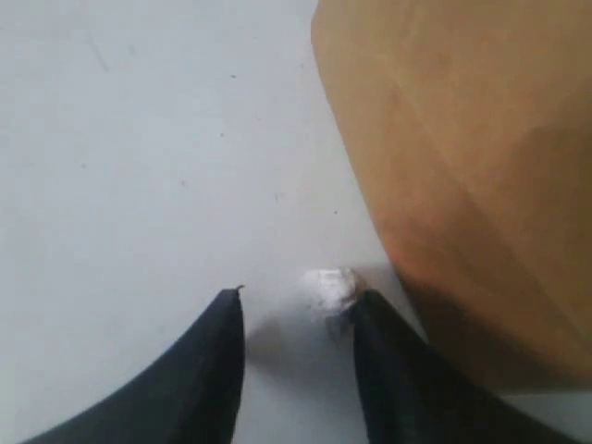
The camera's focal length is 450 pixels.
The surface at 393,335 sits 9.1 centimetres from the camera.
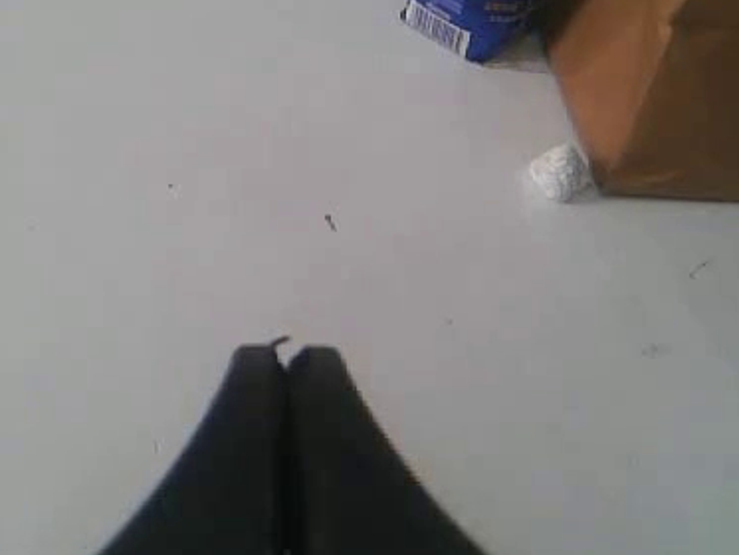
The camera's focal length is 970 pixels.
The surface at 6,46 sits 35.9 centimetres from the camera.
